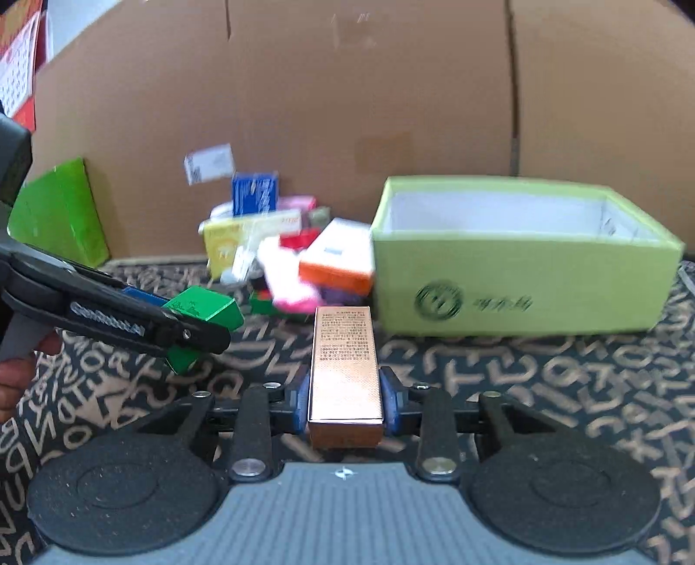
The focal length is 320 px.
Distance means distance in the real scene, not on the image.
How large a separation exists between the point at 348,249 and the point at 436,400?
23.4 centimetres

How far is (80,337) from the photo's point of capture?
0.941ft

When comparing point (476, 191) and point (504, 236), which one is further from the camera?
point (476, 191)

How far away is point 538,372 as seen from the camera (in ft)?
0.660

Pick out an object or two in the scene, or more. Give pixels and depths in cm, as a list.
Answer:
- lime box (439, 300): 23.9 cm
- mat (521, 383): 19.7 cm

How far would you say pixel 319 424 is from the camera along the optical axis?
104 millimetres

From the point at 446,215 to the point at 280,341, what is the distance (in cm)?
23.2

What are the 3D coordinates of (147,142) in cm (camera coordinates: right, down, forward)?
(-29.8, -23.0, 38.6)

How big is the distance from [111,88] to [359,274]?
50.5 centimetres

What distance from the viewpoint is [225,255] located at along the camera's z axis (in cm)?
36.6

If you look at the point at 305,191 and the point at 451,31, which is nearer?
the point at 451,31

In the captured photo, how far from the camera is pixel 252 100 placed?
0.341 metres

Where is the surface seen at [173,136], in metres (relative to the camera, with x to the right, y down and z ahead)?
(-0.243, -0.226, 0.377)

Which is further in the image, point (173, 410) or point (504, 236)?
point (504, 236)

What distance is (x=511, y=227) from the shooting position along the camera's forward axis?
13.33 inches

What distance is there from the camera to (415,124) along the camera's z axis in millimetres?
333

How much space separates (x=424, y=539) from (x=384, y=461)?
132 mm

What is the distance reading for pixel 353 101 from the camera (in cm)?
32.9
